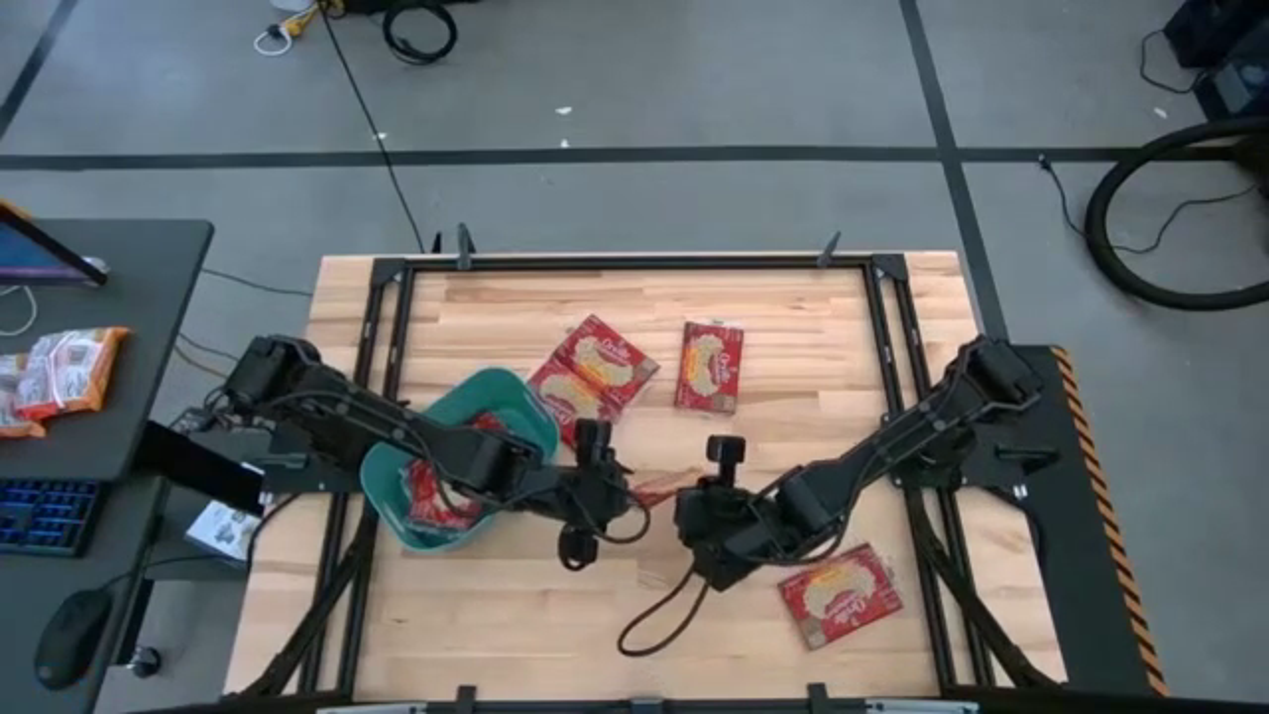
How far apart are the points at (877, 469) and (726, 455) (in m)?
0.20
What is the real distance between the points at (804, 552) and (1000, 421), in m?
0.24
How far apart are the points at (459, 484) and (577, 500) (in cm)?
13.0
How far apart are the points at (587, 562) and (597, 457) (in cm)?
13.0
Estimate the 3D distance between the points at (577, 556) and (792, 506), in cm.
27.7
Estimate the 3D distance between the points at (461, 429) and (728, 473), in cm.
34.0
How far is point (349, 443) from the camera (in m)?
0.89
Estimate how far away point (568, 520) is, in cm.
66.8
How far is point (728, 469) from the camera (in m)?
0.81
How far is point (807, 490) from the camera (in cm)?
66.7
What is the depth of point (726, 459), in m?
0.80
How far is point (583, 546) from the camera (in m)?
0.78
